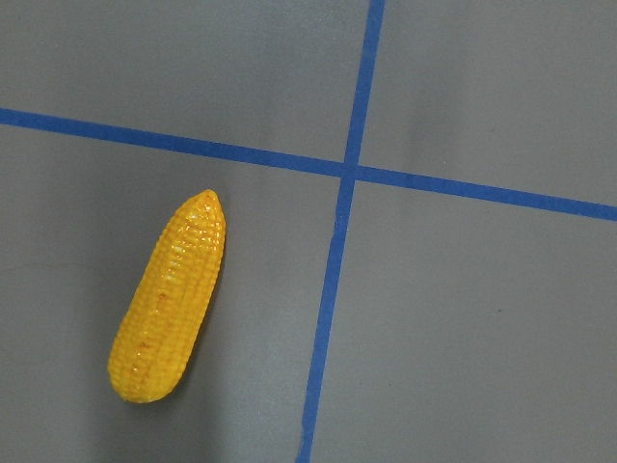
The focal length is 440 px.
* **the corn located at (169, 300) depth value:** 0.261 meters
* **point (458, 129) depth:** 0.306 meters
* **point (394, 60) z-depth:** 0.299 meters
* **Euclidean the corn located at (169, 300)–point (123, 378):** 0.053 meters
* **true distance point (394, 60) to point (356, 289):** 0.159 meters
